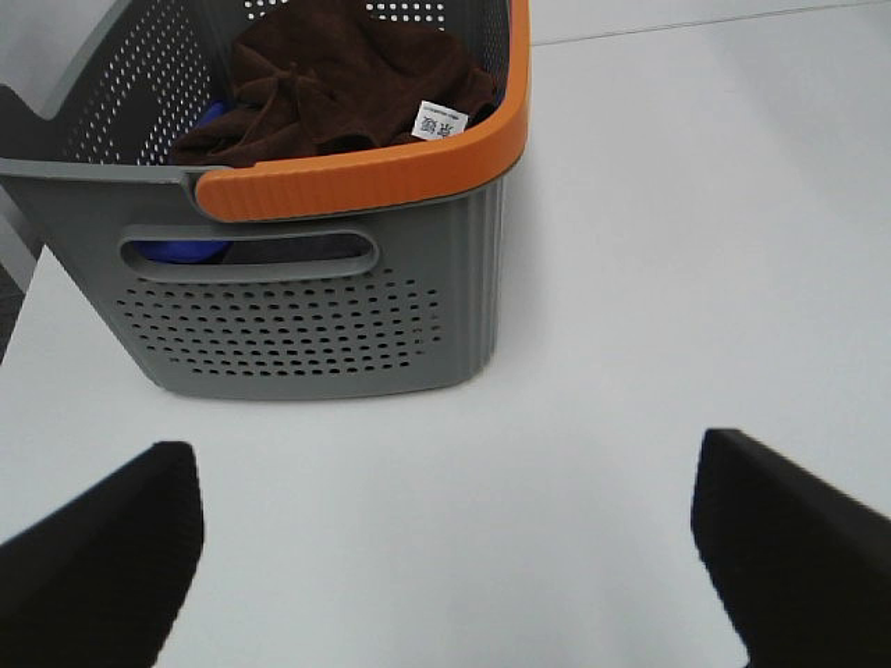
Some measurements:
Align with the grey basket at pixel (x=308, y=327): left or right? I'd say left.
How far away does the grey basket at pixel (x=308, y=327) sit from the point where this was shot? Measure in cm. 37.1cm or so.
